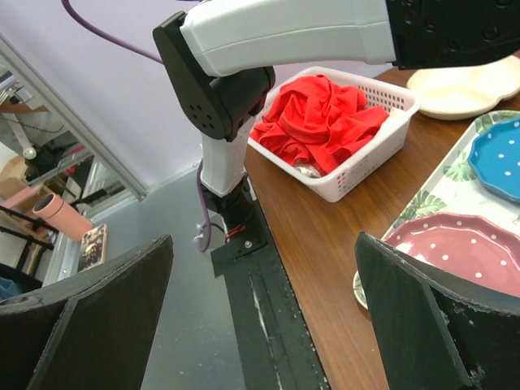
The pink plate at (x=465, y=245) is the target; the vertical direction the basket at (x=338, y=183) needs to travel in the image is down.
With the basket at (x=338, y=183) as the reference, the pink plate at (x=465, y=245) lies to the right in the picture.
